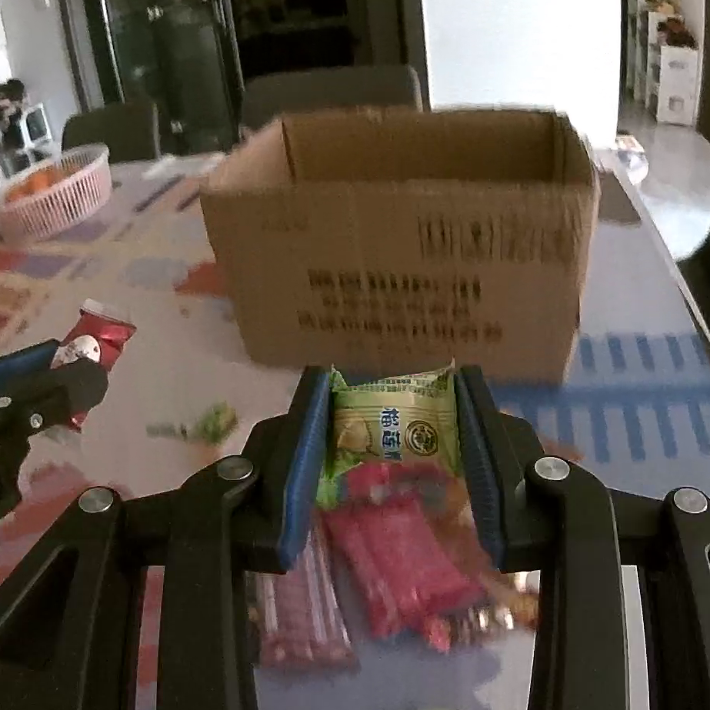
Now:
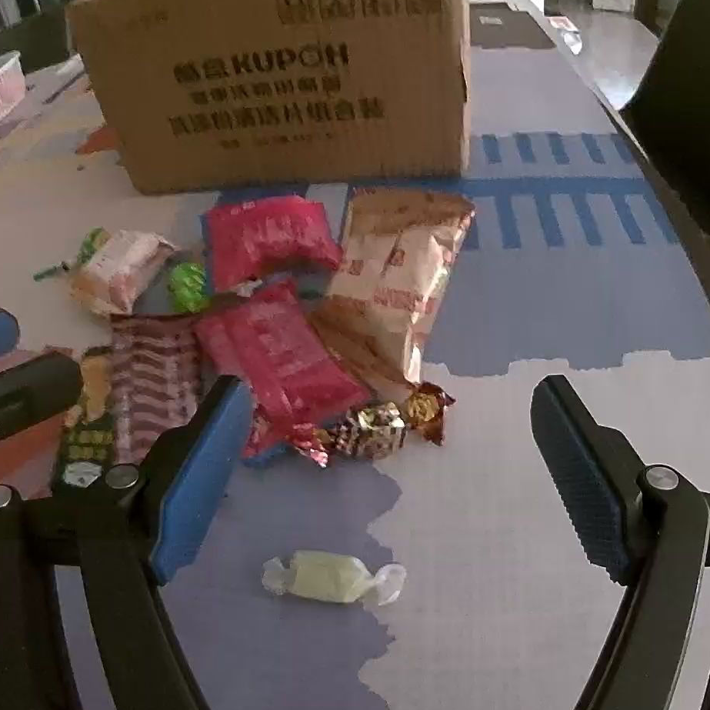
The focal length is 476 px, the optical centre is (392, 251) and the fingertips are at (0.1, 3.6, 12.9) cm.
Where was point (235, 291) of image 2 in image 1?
[366, 496]
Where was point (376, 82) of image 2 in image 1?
[501, 314]
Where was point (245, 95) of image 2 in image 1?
[376, 306]
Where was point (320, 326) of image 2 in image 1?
[442, 533]
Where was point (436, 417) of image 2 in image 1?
[535, 612]
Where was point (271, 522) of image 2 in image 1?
[397, 687]
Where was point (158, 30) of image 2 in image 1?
[296, 236]
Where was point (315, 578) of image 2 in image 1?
out of view
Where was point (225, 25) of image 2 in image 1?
[365, 245]
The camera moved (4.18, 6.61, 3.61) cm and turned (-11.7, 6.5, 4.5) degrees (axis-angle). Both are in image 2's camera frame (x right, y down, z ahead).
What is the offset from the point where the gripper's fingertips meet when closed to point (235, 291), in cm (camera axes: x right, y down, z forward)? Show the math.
Same point in image 1: (366, 496)
Lens distortion: too large to triangulate
Estimated depth ≈ 21.9 cm
Right of the camera ≈ -7.5 cm
Down from the camera ≈ 2.0 cm
Offset = (right, down, depth) - fingertips = (-7.5, 2.0, 21.9) - (0.1, 3.6, 12.9) = (-7.6, -1.6, 9.0) cm
Would closing now pinch that exact spot? no
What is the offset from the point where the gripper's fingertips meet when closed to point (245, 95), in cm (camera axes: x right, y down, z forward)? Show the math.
Same point in image 1: (376, 306)
Lens distortion: too large to triangulate
Estimated depth ≈ 24.9 cm
Right of the camera ≈ -8.3 cm
Down from the camera ≈ -8.8 cm
Offset = (right, down, depth) - fingertips = (-8.3, -8.8, 24.9) - (0.1, 3.6, 12.9) = (-8.4, -12.4, 12.0) cm
Would closing now pinch that exact spot? no
